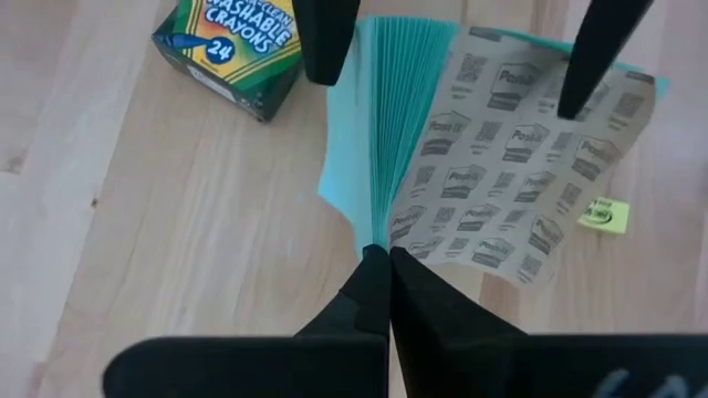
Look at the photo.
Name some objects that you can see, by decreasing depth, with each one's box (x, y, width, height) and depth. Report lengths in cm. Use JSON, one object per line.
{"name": "small yellow-green sticky note", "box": [577, 197, 52, 37], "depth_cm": 22.4}
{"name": "green crayon box", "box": [153, 0, 149, 122], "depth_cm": 19.2}

